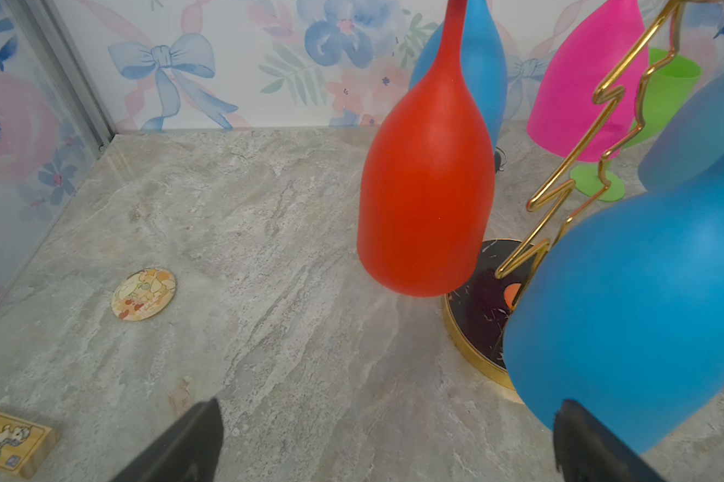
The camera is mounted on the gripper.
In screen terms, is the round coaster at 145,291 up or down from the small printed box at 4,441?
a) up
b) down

a

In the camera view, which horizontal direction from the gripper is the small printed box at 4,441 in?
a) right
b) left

b

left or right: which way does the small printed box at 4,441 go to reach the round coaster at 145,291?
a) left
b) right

b

